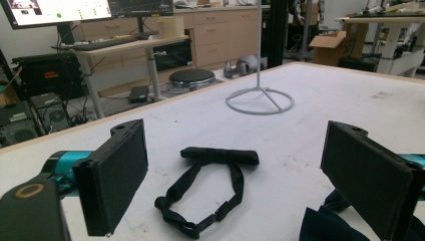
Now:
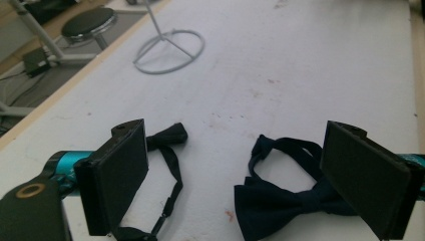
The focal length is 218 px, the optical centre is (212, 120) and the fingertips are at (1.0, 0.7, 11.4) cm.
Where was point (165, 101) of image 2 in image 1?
[245, 133]
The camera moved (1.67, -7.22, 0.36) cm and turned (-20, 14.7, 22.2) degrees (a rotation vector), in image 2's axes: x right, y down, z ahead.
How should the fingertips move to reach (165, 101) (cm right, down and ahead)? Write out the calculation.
Same point in image 1: (245, 133)
Lens distortion: small
Corrected for the turn = (245, 133) rotated by (20, -14.7, -22.2) degrees = (177, 54)
Shift in y = 54 − 101 = -47 px
Pixels from centre = 54 − 120 = -66 px
Depth = (focal length × move down − pixels from centre × move ahead) / shift = (218 × (-7.22) − (-66) × 0.36) / (-47) = (-1573.96 − (-23.76)) / (-47) = -1550.2 / (-47) = 33.0 cm
Right of the camera = (x − centre x) × depth / focal length = (165 − 212) × 33.0 / 218 = -7.1 cm
Down from the camera = (y − centre y) × depth / focal length = (101 − 120) × 33.0 / 218 = -2.9 cm
From the fingertips = (right, down, depth) − fingertips = (-7.1, -2.9, 33.0) − (1.0, 0.7, 11.4) = (-8.1, -3.6, 21.6) cm
Between the fingers? no
